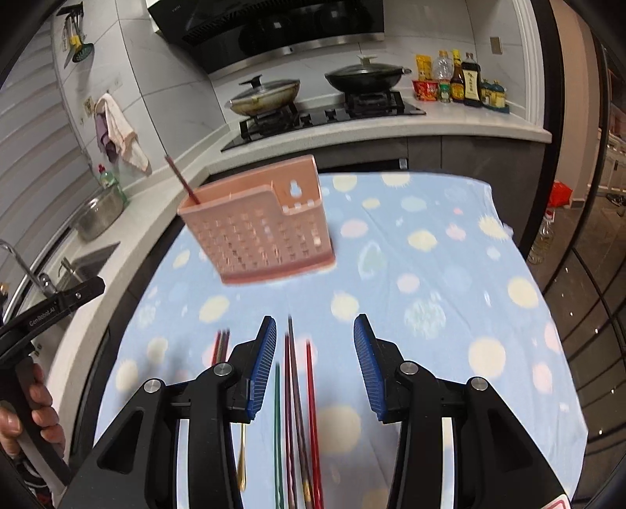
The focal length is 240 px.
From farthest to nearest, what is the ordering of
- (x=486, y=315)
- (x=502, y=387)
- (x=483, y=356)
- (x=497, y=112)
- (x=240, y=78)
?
(x=240, y=78) > (x=497, y=112) > (x=486, y=315) > (x=483, y=356) > (x=502, y=387)

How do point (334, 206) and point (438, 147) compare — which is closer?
point (334, 206)

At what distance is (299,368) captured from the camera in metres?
0.251

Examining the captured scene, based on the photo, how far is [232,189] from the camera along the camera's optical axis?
12.53 inches

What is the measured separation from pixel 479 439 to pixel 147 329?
1.478 feet

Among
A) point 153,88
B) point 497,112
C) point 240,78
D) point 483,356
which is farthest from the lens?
point 240,78

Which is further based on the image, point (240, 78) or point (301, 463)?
point (240, 78)

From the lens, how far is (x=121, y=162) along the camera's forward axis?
2.296 ft

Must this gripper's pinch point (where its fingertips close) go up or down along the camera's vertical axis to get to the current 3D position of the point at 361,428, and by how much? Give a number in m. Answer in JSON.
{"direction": "down", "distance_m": 0.122}

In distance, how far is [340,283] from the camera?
0.324m

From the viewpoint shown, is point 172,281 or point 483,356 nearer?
point 483,356

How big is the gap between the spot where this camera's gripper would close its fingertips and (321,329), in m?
0.158

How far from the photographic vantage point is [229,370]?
7.4 centimetres

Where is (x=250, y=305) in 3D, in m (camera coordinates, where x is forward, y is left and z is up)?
(0.330, 0.091, -0.060)

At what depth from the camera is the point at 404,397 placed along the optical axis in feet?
0.215

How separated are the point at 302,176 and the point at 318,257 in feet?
0.375

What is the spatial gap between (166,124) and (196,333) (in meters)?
0.829

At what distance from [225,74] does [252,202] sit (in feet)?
3.805

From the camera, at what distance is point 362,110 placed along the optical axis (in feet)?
2.534

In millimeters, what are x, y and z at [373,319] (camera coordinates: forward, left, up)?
(275, -70, -66)

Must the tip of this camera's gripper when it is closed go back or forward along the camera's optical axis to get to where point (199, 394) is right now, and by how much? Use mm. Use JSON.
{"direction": "back", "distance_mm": 68}

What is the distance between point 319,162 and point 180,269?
0.535 m

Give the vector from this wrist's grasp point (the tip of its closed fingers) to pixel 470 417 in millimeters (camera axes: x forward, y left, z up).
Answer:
(-78, -47, -11)

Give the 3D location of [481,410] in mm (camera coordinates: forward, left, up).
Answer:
(50, -50, -44)

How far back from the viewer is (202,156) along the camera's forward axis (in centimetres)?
85.6

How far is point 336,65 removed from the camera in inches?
35.50

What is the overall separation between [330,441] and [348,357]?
95mm
